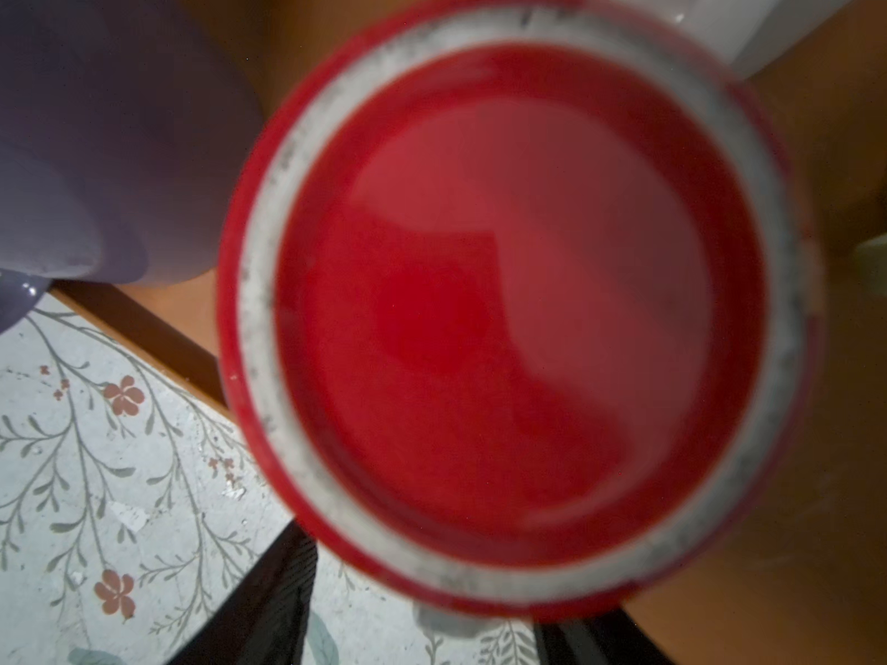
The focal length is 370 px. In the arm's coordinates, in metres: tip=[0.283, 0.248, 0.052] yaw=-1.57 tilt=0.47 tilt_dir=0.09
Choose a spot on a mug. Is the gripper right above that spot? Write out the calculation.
Mug: pixel (83, 116)
Spot straight below the gripper: (431, 479)
Error right in the image ≈ -0.067 m
Error up in the image ≈ 0.087 m
Image right, in the arm's axes = (cos(yaw), sin(yaw)) = (cos(-1.57), sin(-1.57)) = (0.001, -1.000)
Image up, in the arm's axes = (-sin(yaw), cos(yaw)) = (1.000, 0.001)
Move = error right × image right + error up × image up = -0.067 × (0.001, -1.000) + 0.087 × (1.000, 0.001) = (0.087, 0.067) m
New position = tip + move = (0.283, 0.248) + (0.087, 0.067) = (0.370, 0.315) m
Length of the move = √(0.087² + 0.067²) = 0.110 m
Lined up (within 0.02 m)? 0.110 ≥ 0.02, so no
